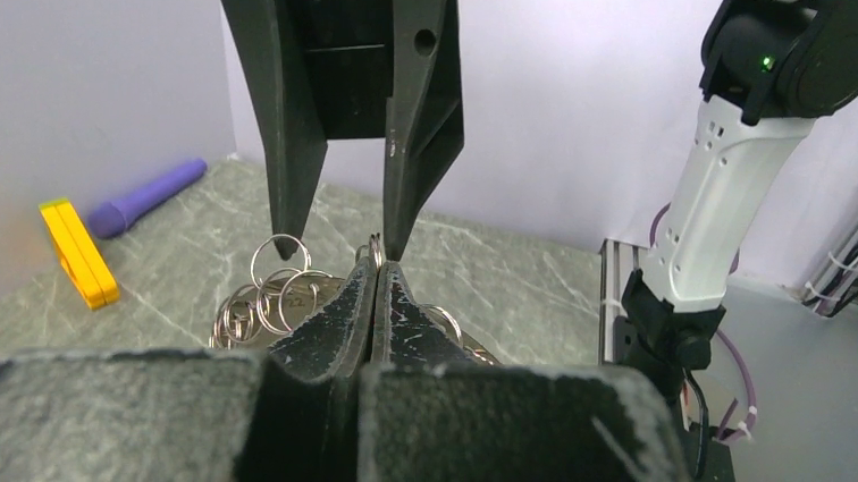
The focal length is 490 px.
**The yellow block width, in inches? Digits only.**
1.7

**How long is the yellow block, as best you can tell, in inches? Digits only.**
5.8

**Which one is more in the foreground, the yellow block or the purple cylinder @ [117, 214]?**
yellow block

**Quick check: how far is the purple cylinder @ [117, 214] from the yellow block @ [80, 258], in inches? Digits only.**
4.9

